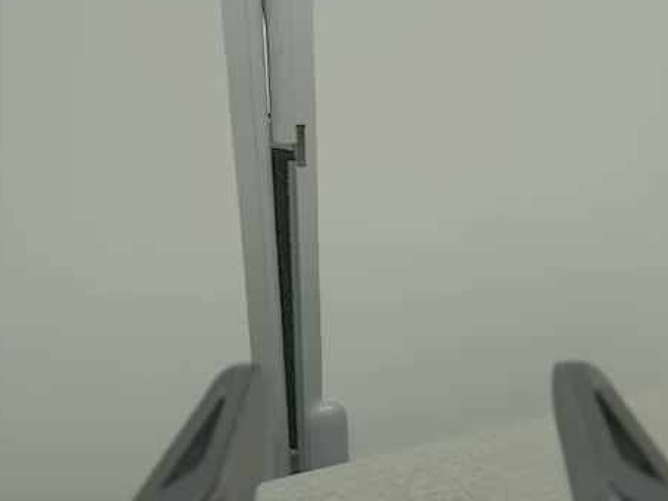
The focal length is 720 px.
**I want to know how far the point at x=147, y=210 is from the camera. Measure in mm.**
613

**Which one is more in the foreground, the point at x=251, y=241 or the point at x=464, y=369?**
point at x=251, y=241

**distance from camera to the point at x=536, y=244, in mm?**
737

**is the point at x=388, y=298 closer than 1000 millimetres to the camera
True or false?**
true

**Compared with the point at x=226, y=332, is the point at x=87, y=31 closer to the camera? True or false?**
true

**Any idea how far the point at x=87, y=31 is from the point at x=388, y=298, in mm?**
335

